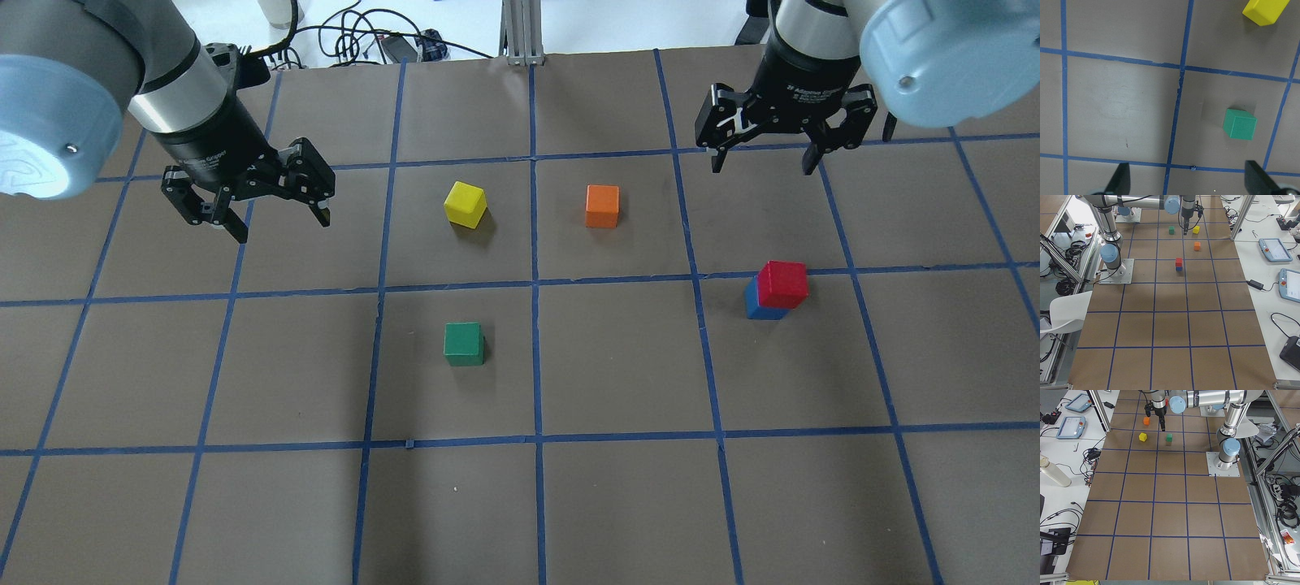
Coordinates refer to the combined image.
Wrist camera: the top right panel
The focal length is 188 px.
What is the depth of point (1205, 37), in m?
0.38
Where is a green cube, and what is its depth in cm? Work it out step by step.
Pixel: (1239, 124)
Opposite edges: (1237, 139), (1242, 110)
Span in the image = √((1242 − 1237)² + (139 − 110)²) = 29 px
Physical span ≈ 6.4 cm
Depth = focal length × physical span ÷ span in the image = 188 × 6.4 ÷ 29 = 41.5 cm
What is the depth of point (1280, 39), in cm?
39.3
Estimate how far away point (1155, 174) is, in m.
0.46
